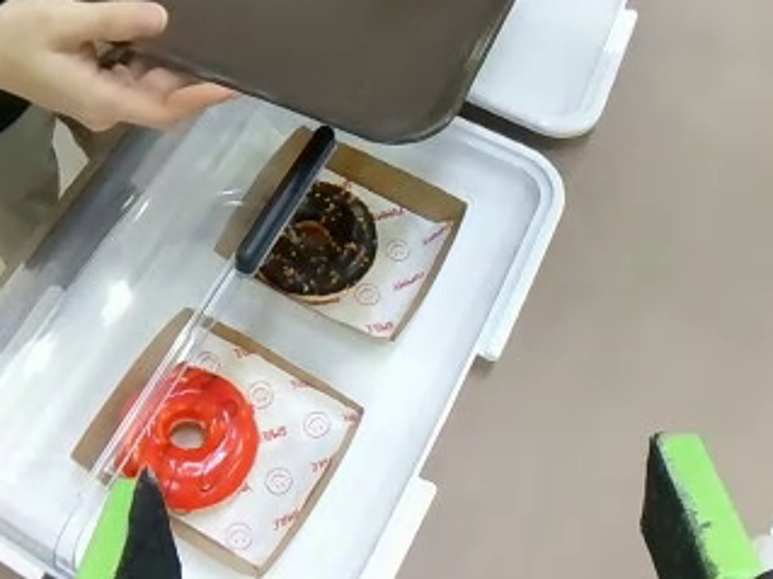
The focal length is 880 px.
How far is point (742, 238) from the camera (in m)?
0.754
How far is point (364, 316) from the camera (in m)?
0.633
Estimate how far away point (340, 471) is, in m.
0.579
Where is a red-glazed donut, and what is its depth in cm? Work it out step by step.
Position in the image: (197, 478)
Endpoints: (153, 419), (248, 473)
Size in pixels = √((248 - 153)² + (473 - 419)²) = 109 px
True size ≈ 7.2 cm
Distance from the camera = focal length × true size / size in pixels = 880 × 7.2 / 109 = 58.1 cm
